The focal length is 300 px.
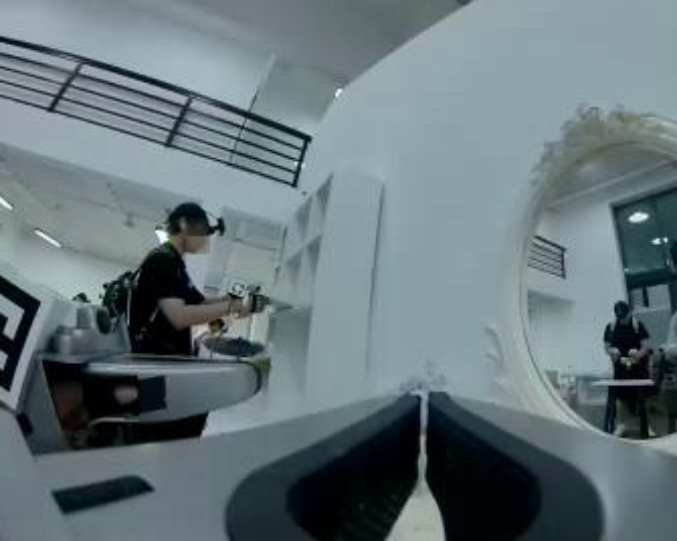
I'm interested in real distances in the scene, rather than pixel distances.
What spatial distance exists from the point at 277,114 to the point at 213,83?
1.025 metres

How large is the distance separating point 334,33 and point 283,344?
4589mm

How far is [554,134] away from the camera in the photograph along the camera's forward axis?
51.4 centimetres

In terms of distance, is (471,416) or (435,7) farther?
(435,7)

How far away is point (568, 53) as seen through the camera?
0.525 meters

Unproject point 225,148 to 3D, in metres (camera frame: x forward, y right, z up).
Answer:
(3.719, -1.454, 1.466)

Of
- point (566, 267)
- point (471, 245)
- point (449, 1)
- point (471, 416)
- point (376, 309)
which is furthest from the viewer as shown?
point (449, 1)

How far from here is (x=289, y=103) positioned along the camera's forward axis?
4501mm

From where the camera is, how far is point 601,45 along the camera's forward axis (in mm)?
434

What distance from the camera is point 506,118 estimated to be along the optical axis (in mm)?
719

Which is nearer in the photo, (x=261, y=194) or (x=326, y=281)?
(x=326, y=281)

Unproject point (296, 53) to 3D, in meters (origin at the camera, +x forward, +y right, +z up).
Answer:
(4.310, -0.853, 3.362)

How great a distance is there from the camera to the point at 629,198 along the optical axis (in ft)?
1.324

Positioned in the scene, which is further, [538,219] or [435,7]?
[435,7]

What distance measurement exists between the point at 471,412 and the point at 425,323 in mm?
861

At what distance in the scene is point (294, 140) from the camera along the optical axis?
4.152m

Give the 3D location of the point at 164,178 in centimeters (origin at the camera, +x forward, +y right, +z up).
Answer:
(325.1, -193.1, 94.6)

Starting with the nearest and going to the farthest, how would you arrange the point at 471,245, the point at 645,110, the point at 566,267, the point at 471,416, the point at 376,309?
the point at 471,416 < the point at 645,110 < the point at 566,267 < the point at 471,245 < the point at 376,309

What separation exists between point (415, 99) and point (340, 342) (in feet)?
3.775

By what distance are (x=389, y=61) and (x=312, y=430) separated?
7.609ft

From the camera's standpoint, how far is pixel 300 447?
0.072 metres

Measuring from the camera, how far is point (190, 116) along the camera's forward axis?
3.577 meters

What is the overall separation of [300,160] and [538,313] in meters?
3.850
